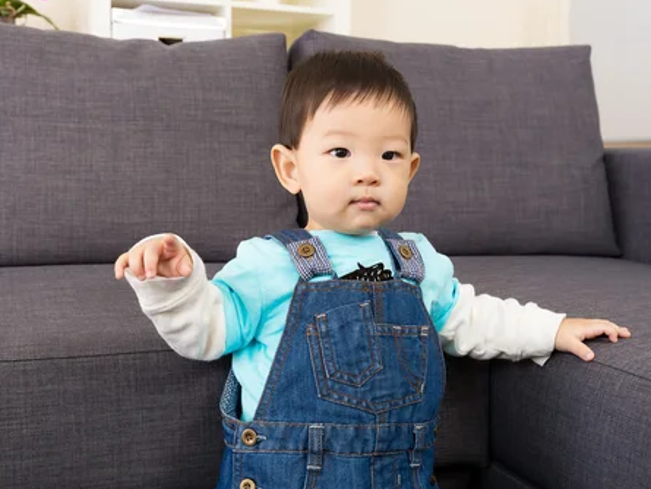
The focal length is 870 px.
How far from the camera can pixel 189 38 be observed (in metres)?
2.74

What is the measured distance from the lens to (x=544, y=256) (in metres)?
1.80

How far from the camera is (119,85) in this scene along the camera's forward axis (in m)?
1.59

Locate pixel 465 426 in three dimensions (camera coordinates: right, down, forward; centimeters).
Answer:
(19, 25, 118)

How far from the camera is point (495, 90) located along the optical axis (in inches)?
72.7

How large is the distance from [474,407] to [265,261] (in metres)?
0.40

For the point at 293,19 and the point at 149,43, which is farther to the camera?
the point at 293,19

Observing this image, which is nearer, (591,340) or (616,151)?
(591,340)

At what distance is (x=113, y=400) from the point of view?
1.02 m

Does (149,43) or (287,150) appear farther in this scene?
(149,43)

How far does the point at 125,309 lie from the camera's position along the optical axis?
1.15 m

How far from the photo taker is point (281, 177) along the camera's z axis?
3.47 ft

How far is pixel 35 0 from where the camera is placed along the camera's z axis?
288 cm

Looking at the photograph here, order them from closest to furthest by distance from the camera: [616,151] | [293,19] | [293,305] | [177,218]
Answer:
[293,305] < [177,218] < [616,151] < [293,19]

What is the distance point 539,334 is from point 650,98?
1.97 meters

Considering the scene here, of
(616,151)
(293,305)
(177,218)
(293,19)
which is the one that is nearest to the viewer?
(293,305)

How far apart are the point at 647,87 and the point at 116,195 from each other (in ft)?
6.35

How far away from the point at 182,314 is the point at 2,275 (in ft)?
1.97

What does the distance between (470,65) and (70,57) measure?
0.82 meters

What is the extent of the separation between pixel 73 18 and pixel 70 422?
87.7 inches

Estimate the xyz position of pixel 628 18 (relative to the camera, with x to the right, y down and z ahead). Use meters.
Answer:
(1.01, -0.75, 2.90)

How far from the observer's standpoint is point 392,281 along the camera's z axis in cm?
97

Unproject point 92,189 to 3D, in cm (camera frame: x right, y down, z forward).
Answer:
(-41, -10, 153)
